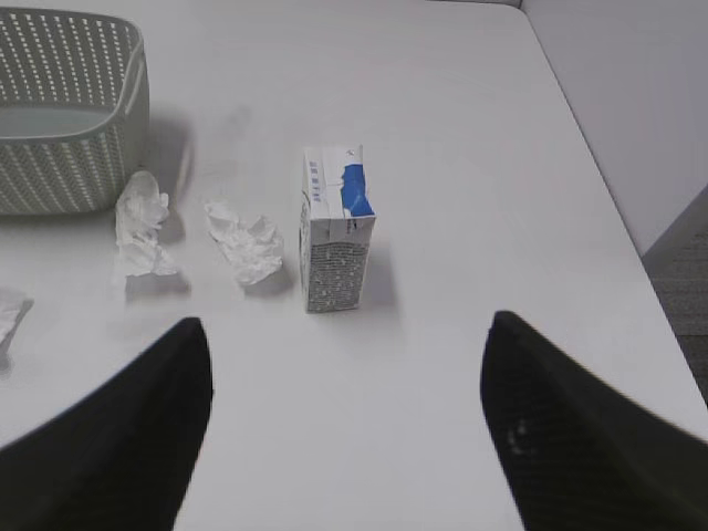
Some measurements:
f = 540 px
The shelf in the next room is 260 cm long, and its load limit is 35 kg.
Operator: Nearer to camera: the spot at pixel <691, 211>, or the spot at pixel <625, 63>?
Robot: The spot at pixel <691, 211>.
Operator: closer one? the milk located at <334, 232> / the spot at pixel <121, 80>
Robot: The milk located at <334, 232>.
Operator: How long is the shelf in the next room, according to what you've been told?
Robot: 260 cm
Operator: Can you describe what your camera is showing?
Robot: A white tabletop holds a small upright carton, some crumpled white tissues and part of a grey basket, with two dark, blurry gripper fingers in the foreground.
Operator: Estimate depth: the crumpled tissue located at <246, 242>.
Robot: 39.2 centimetres.
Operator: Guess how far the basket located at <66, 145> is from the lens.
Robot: 35.5 centimetres.
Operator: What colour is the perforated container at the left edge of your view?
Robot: It is grey.
